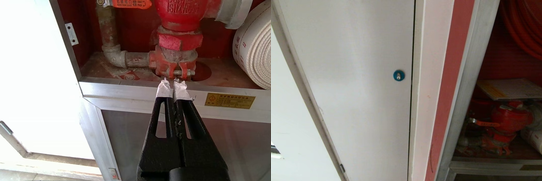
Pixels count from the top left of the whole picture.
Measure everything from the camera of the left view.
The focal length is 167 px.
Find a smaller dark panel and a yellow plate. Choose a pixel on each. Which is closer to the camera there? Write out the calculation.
Smaller dark panel: pixel (223, 144), depth ~ 42.5 cm
Yellow plate: pixel (229, 100), depth ~ 33.0 cm
Comparison: 33.0 < 42.5
Answer: yellow plate
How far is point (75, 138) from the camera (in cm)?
88.7
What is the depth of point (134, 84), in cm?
33.8
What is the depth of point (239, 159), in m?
0.460
